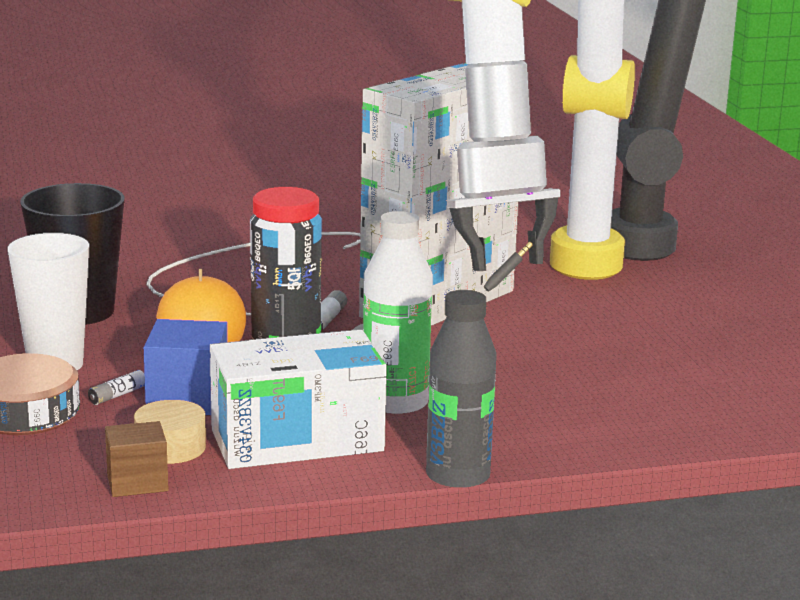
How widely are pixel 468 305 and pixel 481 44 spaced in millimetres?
188

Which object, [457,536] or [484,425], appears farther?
[457,536]

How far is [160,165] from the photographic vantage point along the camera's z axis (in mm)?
1909

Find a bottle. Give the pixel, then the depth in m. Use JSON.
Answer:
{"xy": [400, 311], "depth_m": 1.284}

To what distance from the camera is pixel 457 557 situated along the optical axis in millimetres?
2560

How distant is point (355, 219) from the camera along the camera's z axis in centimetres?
175.0

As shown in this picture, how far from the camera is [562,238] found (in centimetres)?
160.8

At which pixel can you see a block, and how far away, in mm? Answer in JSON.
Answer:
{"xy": [181, 360], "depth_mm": 1288}

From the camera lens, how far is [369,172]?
4.726 feet

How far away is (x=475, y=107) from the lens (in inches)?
46.61

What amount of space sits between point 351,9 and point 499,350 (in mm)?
1402

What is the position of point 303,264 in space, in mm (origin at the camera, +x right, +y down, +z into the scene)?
(-81, -30, 1373)

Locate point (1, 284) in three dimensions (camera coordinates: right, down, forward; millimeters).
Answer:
(-379, -15, 1553)

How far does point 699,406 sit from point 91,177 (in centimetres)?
82.2

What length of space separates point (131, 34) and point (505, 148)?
144.7 cm

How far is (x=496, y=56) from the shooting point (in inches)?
46.17

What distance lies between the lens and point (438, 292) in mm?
1480

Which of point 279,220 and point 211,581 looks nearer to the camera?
point 279,220

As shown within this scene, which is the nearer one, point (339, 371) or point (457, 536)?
point (339, 371)
